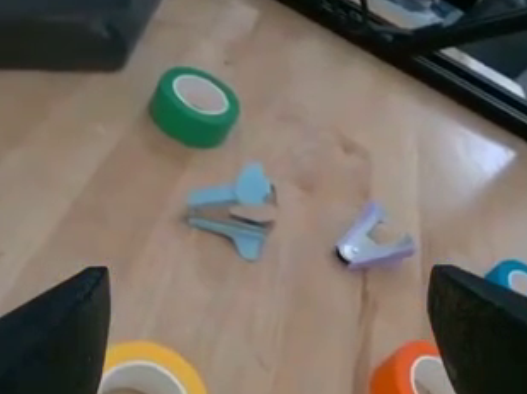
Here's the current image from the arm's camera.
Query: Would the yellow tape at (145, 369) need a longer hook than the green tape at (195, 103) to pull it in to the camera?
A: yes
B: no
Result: B
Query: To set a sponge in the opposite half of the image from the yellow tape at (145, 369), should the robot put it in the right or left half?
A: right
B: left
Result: A
